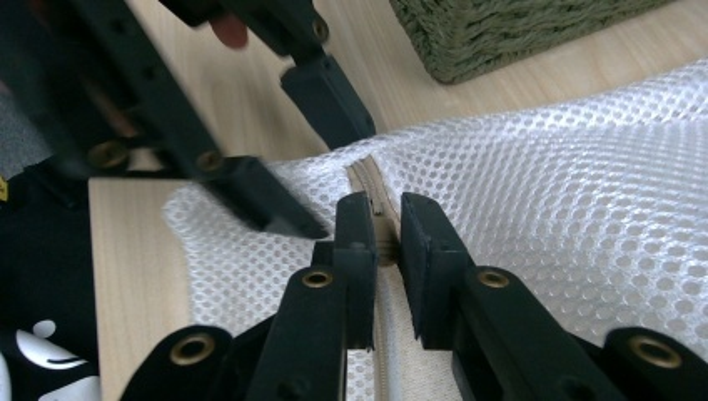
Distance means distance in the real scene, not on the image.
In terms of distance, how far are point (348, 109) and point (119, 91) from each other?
7.4 centimetres

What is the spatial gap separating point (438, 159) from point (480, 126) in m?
0.036

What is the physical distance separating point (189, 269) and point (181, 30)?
0.133 m

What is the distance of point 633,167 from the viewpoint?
0.414 feet

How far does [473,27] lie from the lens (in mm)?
138

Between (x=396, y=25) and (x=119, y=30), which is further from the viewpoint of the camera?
(x=396, y=25)

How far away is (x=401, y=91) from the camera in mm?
174

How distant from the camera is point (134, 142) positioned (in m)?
0.096

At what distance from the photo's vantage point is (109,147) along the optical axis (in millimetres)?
92

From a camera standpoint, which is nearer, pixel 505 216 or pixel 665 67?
pixel 505 216

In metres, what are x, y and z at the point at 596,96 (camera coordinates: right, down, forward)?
(0.102, -0.044, 0.151)

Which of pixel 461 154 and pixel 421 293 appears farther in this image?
pixel 461 154

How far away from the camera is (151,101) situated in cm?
8.8

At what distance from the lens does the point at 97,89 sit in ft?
0.290

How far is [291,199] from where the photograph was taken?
4.97 inches

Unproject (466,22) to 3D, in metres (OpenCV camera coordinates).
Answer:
(0.042, -0.066, 0.134)

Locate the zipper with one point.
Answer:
(379, 223)

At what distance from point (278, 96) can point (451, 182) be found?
10.1 cm
